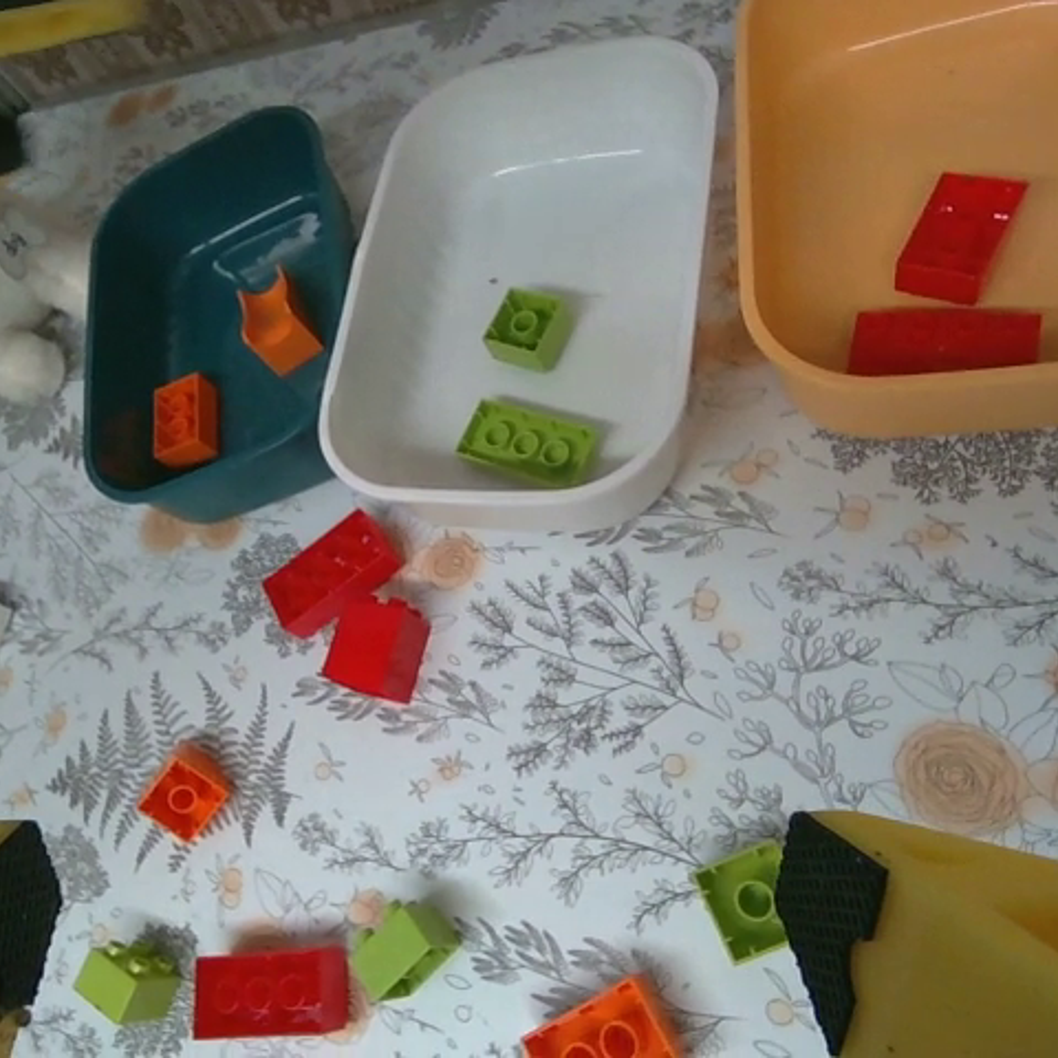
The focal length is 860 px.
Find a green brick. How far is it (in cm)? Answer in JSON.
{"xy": [402, 948], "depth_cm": 32.7}
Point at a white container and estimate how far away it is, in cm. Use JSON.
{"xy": [578, 177], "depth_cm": 46.6}
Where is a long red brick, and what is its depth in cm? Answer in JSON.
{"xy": [270, 992], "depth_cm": 35.2}
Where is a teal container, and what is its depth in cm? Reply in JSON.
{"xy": [137, 287], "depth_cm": 55.1}
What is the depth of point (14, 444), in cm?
60.2
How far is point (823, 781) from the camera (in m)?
0.316
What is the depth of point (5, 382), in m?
0.585
